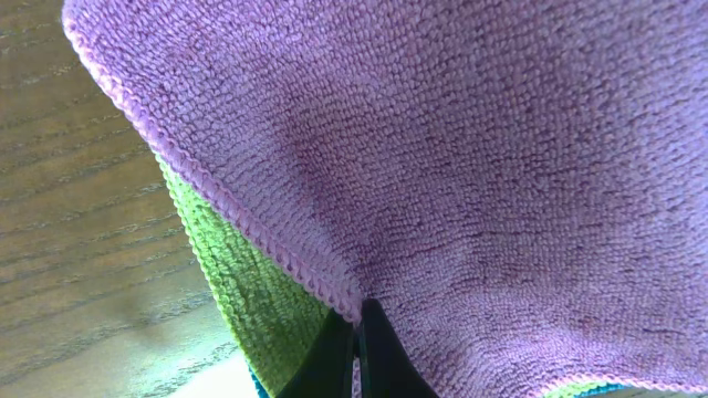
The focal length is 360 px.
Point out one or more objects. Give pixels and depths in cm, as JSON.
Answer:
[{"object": "green cloth", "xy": [250, 289], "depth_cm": 9.6}]

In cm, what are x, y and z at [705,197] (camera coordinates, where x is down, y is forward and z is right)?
(0.0, 6.8, 6.8)

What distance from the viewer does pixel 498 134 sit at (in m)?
0.068

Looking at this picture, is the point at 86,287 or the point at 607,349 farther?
the point at 86,287

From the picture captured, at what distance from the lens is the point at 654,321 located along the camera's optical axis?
0.275 feet

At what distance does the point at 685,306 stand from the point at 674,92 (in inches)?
1.97

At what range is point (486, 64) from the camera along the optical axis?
0.062m

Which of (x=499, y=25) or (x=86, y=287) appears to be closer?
(x=499, y=25)

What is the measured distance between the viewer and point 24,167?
0.110 metres

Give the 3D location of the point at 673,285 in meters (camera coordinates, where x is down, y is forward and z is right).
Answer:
(0.019, 0.077, 0.070)

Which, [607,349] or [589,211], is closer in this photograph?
[589,211]

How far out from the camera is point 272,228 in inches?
3.07

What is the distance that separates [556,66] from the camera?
60 millimetres

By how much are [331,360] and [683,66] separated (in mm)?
79

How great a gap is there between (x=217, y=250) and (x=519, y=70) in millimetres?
81

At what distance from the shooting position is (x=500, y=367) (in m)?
0.101

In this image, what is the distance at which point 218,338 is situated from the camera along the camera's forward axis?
0.382 feet

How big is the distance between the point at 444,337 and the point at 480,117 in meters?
0.059
